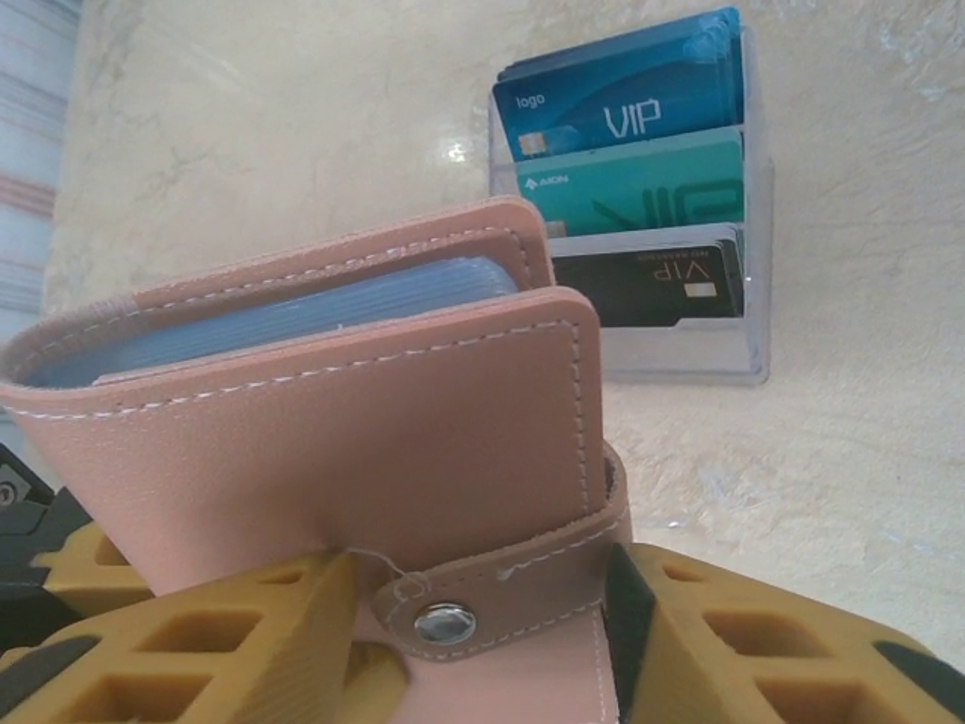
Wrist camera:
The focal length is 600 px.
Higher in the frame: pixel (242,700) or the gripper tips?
the gripper tips

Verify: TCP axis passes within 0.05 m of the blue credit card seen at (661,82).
no

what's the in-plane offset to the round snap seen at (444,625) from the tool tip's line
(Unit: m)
left 0.006, down 0.007

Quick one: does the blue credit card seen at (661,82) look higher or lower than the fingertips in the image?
higher

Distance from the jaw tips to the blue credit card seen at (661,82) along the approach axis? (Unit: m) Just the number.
0.169

